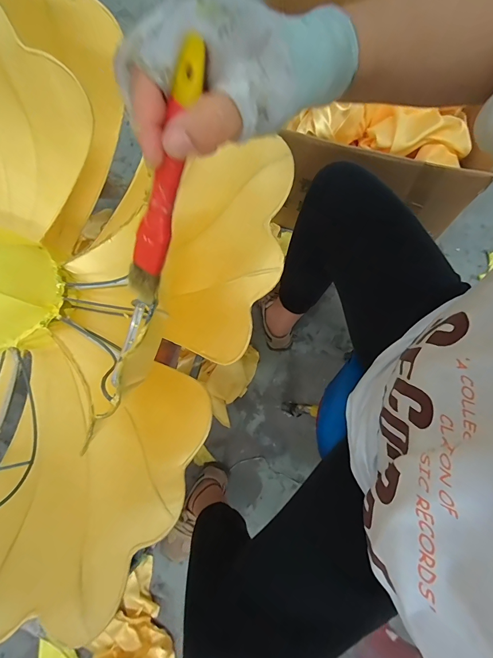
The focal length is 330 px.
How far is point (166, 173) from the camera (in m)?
0.199
